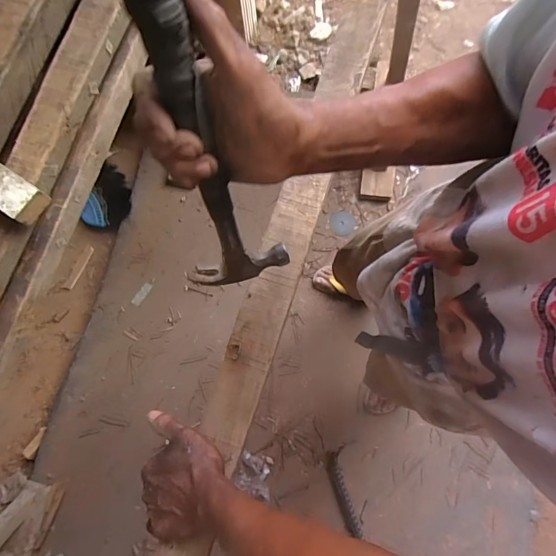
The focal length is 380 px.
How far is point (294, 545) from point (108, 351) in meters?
1.14

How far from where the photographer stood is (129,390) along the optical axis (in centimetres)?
124.7

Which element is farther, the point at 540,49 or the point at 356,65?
the point at 356,65

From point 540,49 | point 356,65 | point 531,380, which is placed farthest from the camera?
point 356,65

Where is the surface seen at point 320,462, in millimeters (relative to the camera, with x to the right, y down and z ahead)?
(132, 576, 1191)

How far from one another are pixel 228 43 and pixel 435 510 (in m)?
1.35

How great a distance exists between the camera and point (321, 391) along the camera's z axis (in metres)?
1.25

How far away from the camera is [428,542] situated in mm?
1126

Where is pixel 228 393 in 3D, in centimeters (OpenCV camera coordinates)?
(-6.1, 14.1, 46.5)

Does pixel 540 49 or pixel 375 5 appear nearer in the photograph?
pixel 540 49

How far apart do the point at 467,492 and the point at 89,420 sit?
1198 mm

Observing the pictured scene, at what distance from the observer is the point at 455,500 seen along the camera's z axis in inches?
45.75

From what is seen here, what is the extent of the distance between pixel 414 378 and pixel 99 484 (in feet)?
3.70

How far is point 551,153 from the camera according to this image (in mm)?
218

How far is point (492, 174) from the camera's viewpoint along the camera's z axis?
285mm

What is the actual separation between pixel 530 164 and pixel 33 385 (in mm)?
1514

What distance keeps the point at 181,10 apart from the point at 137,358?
1.21 meters

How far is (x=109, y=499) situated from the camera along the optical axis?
116.1cm

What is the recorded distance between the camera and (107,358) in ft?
4.17

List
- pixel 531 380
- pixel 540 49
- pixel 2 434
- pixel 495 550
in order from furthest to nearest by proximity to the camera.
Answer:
pixel 2 434, pixel 495 550, pixel 540 49, pixel 531 380

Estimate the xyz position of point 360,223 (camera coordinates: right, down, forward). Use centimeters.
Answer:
(29.4, -19.2, 135.6)

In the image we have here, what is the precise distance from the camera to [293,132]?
0.28 m

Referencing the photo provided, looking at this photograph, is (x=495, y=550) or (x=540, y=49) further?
(x=495, y=550)
